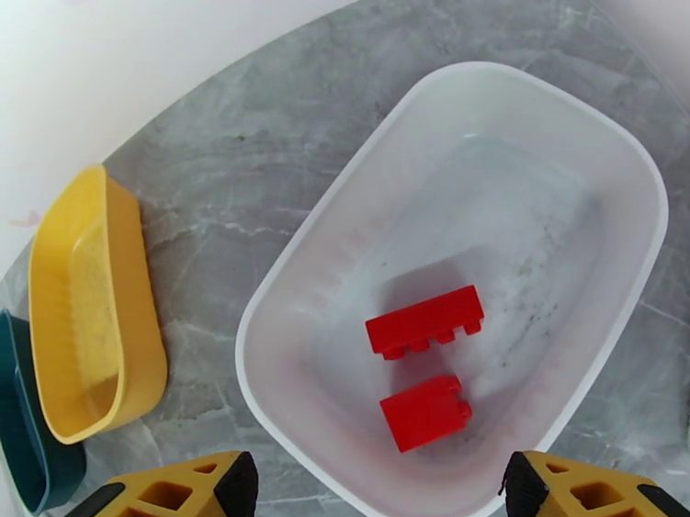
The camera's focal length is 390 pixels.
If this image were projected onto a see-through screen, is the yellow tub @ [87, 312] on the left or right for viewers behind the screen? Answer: right
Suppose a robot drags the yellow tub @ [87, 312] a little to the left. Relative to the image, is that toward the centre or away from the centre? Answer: away from the centre
